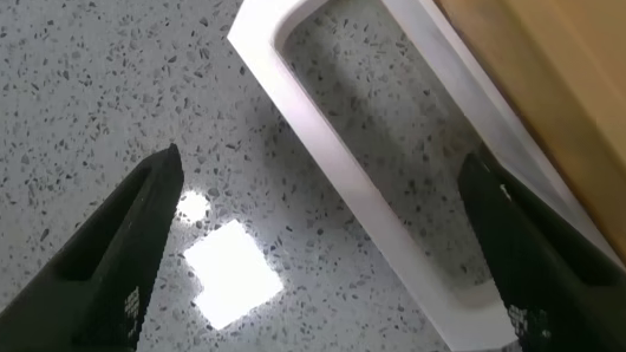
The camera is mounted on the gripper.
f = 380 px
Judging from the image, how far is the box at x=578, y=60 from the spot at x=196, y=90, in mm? Roughly 142 mm
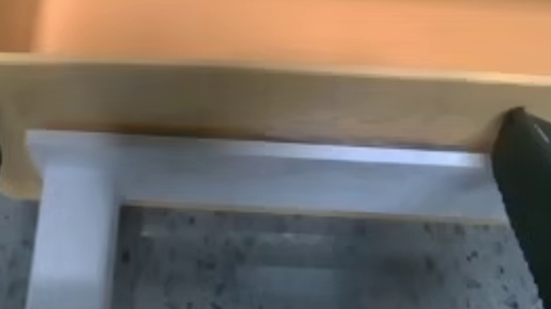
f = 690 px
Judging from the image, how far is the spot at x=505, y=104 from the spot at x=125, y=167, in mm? Roughly 72 mm
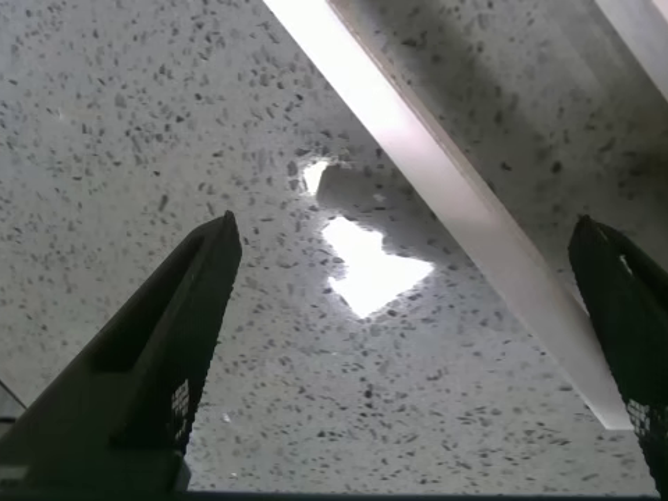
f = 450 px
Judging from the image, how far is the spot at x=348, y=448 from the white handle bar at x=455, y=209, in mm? Roughly 126 mm
